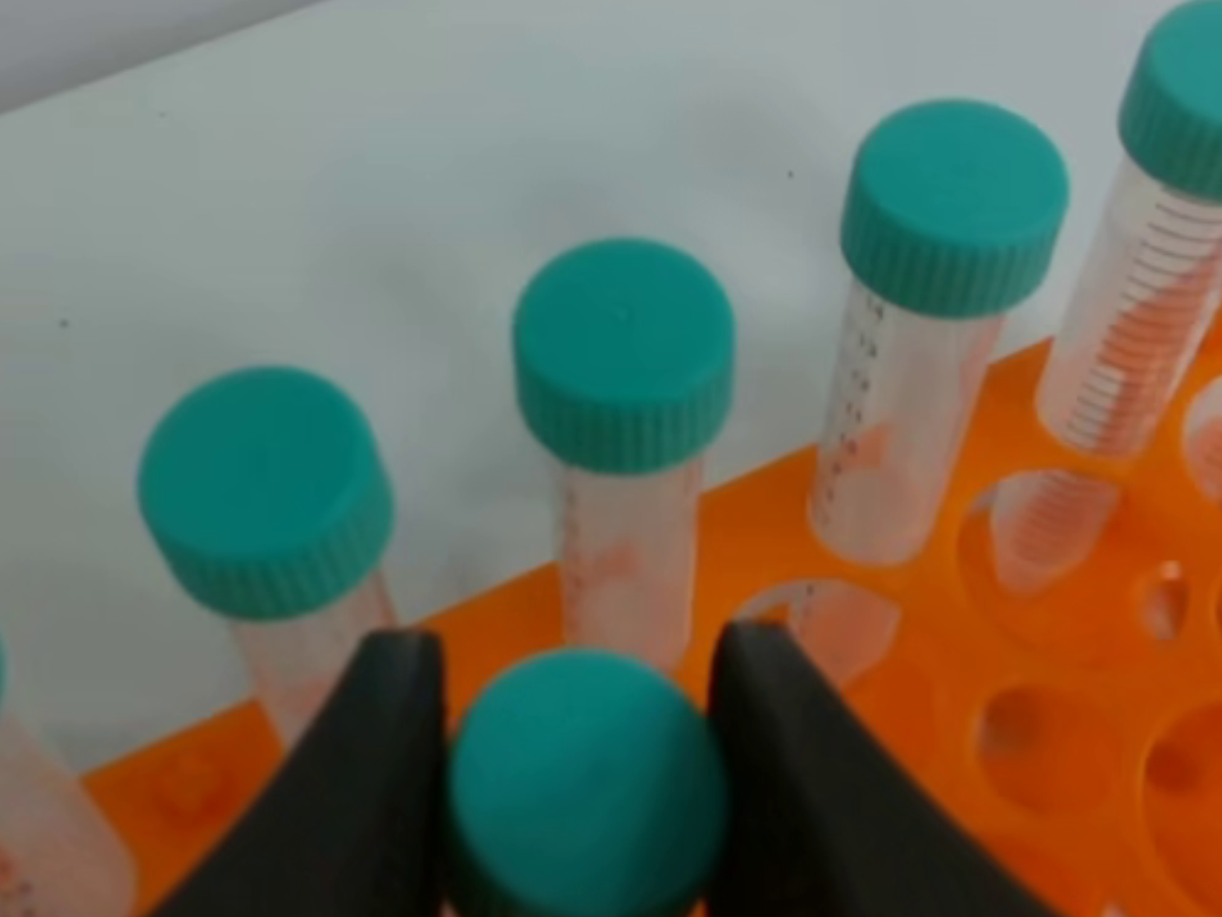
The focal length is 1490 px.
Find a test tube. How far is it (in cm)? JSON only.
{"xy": [583, 797], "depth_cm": 10.2}
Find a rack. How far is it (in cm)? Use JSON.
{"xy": [1115, 682], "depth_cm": 19.7}
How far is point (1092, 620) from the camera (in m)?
0.232
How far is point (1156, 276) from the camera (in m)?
0.176
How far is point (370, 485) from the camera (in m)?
0.134
